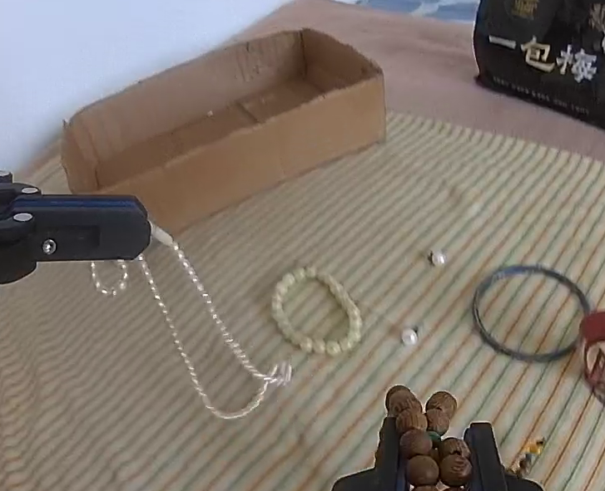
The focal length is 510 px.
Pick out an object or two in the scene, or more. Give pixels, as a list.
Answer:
- white pearl necklace (200,321)
- cream bead bracelet (318,311)
- dark bangle (530,311)

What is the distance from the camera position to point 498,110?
45.7 cm

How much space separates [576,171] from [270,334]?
10.54 inches

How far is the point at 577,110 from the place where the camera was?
1.401ft

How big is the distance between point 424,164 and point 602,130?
0.614 feet

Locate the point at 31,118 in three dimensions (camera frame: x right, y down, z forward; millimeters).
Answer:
(-346, -162, 563)

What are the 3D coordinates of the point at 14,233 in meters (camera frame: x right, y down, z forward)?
(-0.089, -0.006, 0.139)

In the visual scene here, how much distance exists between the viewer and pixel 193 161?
353 mm

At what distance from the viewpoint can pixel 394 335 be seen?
28.1 cm

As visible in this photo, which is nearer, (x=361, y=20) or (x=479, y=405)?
(x=479, y=405)

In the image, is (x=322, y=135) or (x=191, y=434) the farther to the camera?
(x=322, y=135)

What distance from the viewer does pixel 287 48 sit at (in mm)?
516

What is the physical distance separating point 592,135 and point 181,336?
0.385 m

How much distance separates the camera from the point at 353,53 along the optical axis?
0.439m

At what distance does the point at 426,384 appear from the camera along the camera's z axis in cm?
25.4

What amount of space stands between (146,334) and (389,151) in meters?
0.243

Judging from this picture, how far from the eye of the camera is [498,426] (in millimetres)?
227

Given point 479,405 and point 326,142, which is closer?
point 479,405
